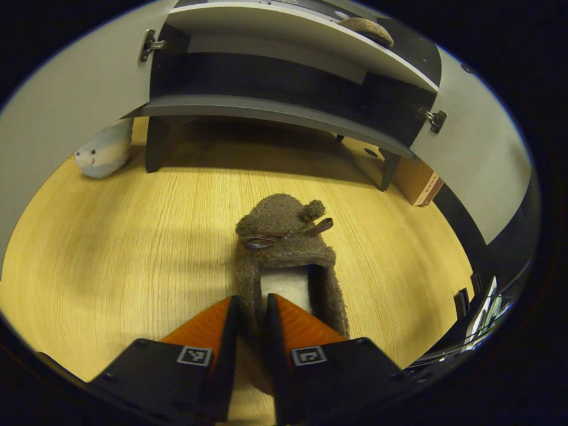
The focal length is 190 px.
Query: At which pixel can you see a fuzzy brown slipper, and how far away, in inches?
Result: <288, 254>, 5.4 inches
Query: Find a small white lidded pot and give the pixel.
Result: The camera can't see the small white lidded pot from here.
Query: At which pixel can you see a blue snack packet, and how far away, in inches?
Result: This photo doesn't show any blue snack packet.
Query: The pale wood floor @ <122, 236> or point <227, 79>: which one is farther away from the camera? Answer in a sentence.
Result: Point <227, 79> is more distant.
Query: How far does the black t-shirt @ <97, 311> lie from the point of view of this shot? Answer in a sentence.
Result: I can't spot any black t-shirt.
